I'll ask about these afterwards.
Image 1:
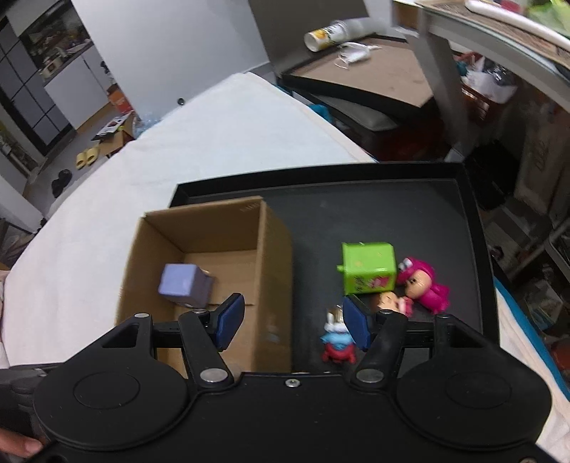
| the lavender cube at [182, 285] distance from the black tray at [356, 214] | 21.2 cm |
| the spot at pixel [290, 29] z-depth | 57.7 cm |
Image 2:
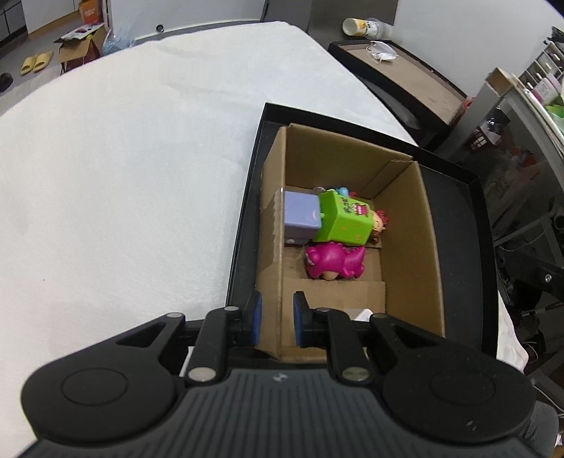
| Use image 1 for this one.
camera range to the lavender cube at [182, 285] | 25.4 cm |
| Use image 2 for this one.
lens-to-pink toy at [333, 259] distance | 24.7 cm |
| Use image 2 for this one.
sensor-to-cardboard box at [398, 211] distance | 26.8 cm |
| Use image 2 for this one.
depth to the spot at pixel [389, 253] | 27.7 cm |
